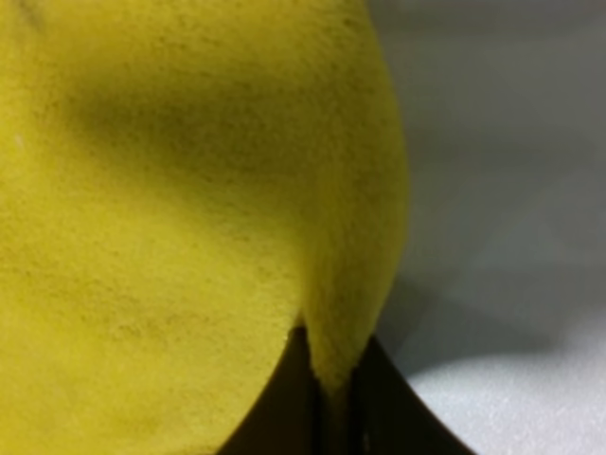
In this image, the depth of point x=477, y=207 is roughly 10.8cm.
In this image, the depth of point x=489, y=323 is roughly 11.9cm.
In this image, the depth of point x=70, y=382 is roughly 13.9cm.
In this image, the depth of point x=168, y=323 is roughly 12.9cm.
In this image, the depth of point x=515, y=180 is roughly 10.3cm.
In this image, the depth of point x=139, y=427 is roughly 14.2cm.
